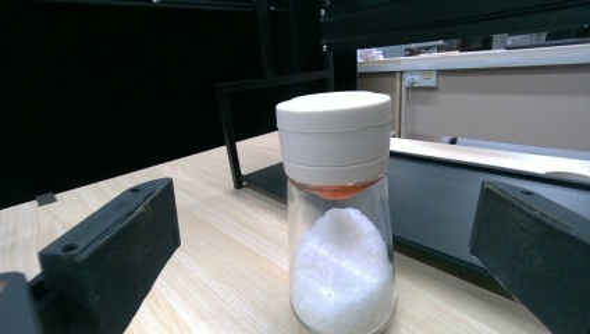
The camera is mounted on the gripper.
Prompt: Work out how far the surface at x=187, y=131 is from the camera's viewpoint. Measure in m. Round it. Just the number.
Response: 1.43

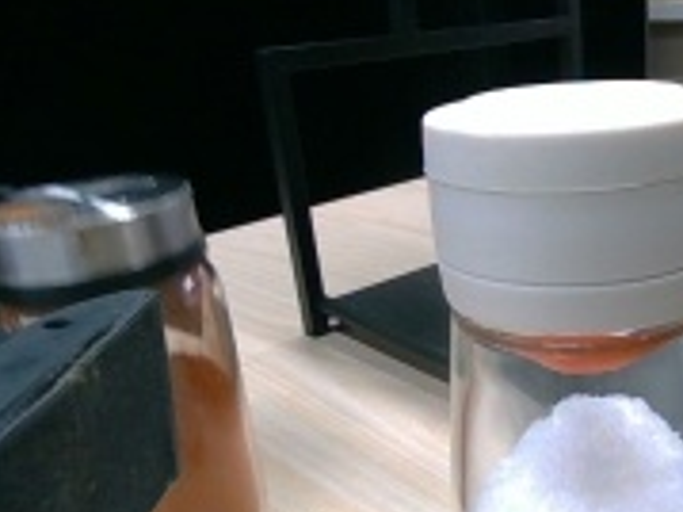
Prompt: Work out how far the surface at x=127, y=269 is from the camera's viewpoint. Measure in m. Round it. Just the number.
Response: 0.24

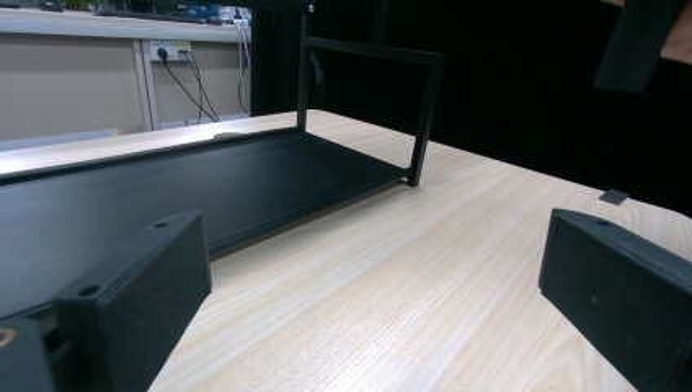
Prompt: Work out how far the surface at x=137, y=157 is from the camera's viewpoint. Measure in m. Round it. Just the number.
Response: 0.39

